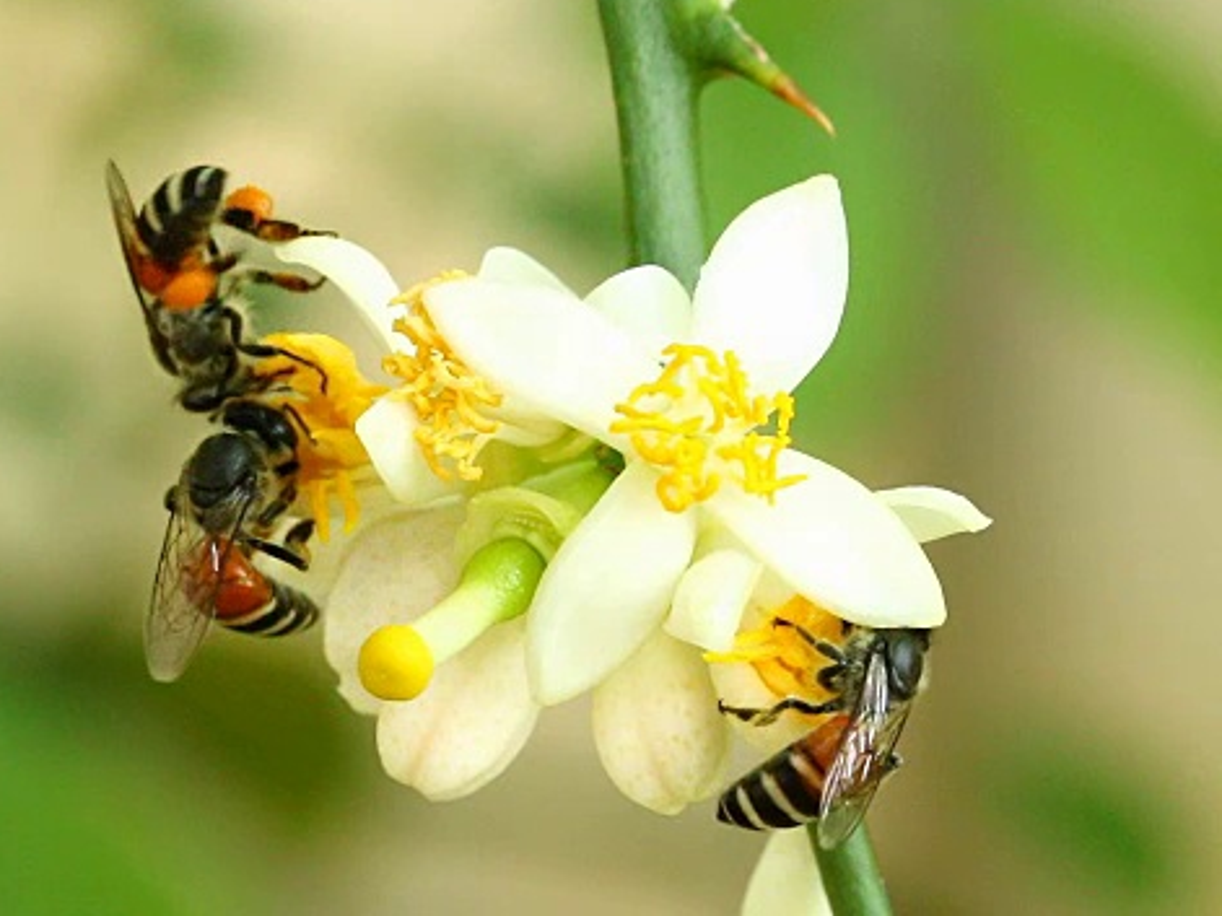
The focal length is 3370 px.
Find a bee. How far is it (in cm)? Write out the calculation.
Position in the image: (229, 538)
Endpoints: (175, 678), (271, 406)
Size in pixels = √((271 − 175)² + (678 − 406)²) = 288 px
Actual size ≈ 1.1 cm
Depth = focal length × actual size / size in pixels = 3370 × 1.1 / 288 = 12.9 cm
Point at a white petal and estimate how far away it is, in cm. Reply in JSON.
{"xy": [543, 351], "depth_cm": 10.7}
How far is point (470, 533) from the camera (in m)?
0.110
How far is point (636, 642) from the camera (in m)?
0.106
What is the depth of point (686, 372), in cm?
11.0
